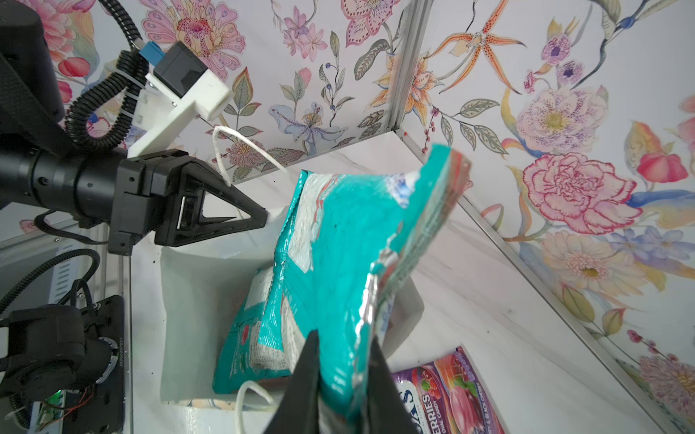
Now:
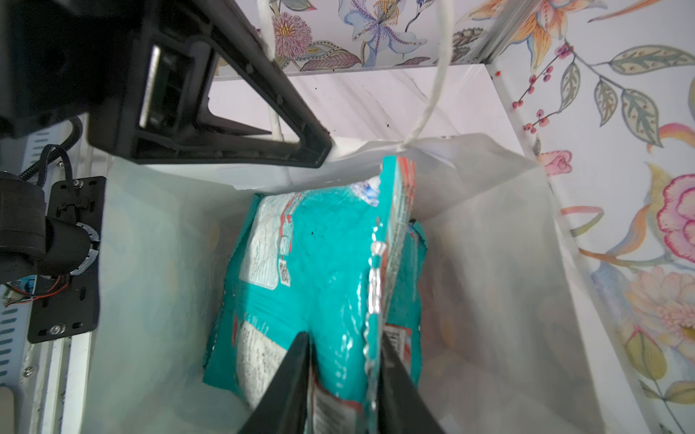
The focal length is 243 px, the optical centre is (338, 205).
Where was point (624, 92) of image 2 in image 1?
[475, 127]
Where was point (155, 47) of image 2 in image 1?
[183, 197]
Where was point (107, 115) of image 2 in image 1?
[164, 227]
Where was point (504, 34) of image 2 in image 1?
[398, 109]
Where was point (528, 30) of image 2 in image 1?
[411, 103]
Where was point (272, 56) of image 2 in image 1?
[229, 184]
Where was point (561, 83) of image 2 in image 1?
[442, 130]
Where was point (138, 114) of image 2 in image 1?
[176, 223]
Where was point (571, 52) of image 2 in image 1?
[439, 111]
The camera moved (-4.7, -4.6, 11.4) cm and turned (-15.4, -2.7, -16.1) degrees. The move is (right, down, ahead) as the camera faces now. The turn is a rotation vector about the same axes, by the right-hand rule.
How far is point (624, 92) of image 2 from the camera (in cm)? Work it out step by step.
Same point in image 1: (475, 127)
Lens distortion: small, but non-square pixels can throw off triangulation
Depth by eye: about 36.4 cm
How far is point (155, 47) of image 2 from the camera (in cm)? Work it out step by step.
Same point in image 1: (183, 197)
Lens distortion: small, but non-square pixels can throw off triangulation
Depth by eye: about 7.6 cm
